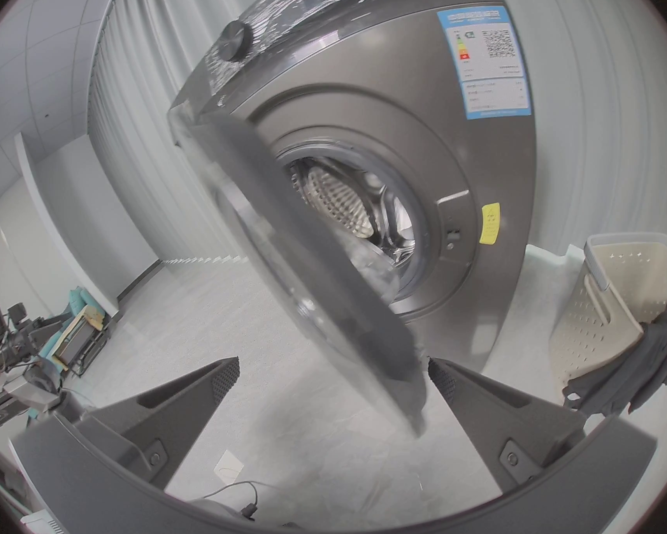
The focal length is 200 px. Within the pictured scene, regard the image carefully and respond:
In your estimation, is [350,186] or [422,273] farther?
[350,186]

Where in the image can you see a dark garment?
(647,358)

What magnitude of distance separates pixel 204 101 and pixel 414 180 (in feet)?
1.154

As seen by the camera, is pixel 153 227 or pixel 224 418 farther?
pixel 153 227

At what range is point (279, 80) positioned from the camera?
0.605 feet

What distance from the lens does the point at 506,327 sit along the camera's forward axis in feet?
1.681

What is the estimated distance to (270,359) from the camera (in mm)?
760

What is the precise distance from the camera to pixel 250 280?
4.350 ft

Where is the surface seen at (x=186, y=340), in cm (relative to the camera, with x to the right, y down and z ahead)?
(-88.7, 45.5, 102.8)

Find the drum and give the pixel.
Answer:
(337, 201)

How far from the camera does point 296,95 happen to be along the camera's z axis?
19.7 cm

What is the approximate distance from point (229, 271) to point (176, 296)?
25.23 inches

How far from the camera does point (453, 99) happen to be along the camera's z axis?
13.8 centimetres

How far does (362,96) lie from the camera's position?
0.570ft

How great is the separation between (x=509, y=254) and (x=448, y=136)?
0.550ft

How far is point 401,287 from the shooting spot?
1.125 ft

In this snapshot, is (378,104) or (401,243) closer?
(378,104)

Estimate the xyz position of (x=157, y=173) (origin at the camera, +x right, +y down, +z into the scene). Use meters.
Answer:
(-1.549, -0.811, 1.316)

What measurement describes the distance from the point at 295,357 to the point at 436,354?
1.662 ft
